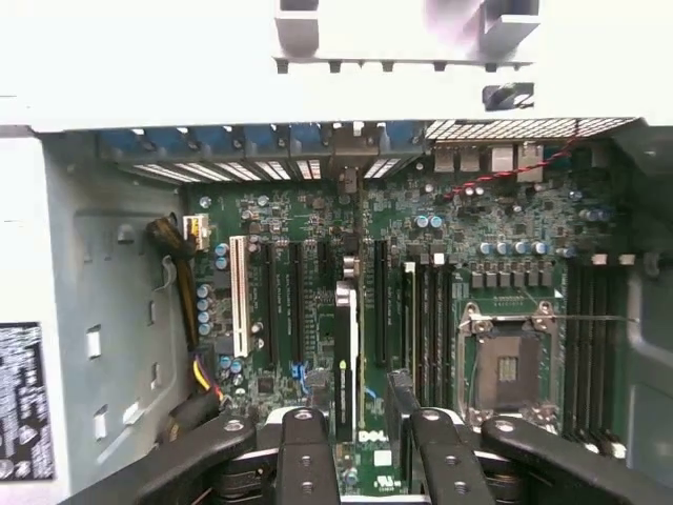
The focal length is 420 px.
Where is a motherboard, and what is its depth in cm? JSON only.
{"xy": [461, 278], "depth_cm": 30.5}
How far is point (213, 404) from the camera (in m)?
0.257
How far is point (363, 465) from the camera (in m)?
0.315
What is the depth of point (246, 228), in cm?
30.0
